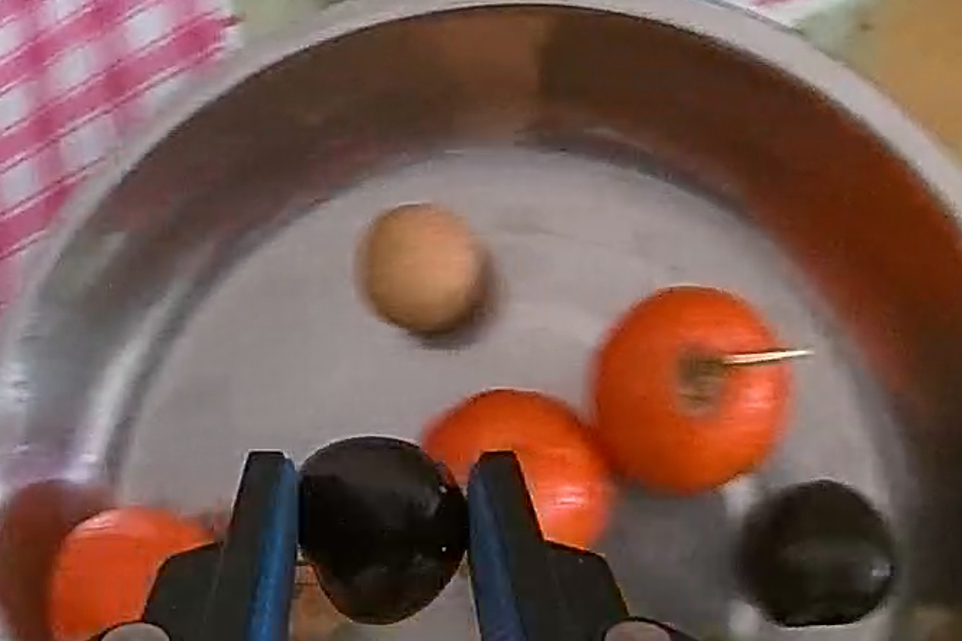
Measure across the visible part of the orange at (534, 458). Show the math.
Physical size ≈ 3.3 cm
Edges: (454, 409), (610, 505)
Apparent size = √((610 - 454)² + (505 - 409)²) = 183 px
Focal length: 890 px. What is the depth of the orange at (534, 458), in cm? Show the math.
Depth = focal length × physical size / apparent size = 890 × 3.3 / 183 = 16.0 cm
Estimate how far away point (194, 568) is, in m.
0.10
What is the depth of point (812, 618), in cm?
13.8
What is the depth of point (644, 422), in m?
0.15
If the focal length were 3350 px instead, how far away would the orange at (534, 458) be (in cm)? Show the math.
Depth = focal length × physical size / apparent size = 3350 × 3.3 / 183 = 60.4 cm
